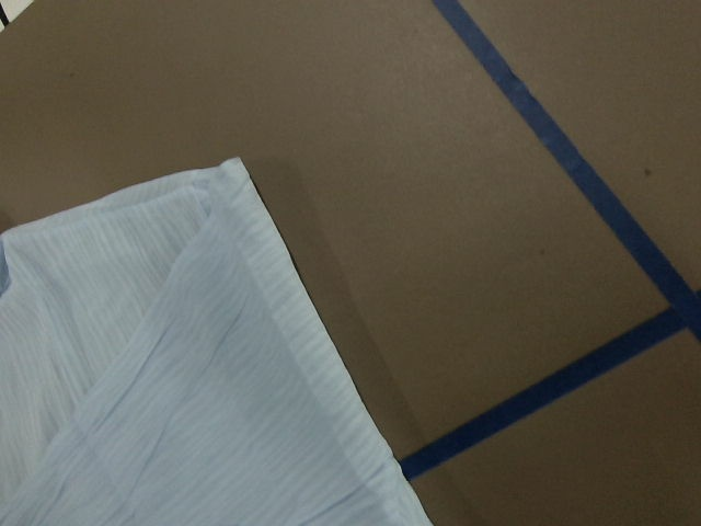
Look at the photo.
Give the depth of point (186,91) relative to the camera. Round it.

about 31 cm

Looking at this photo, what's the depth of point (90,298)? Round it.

about 31 cm

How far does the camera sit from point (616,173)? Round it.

about 22 cm

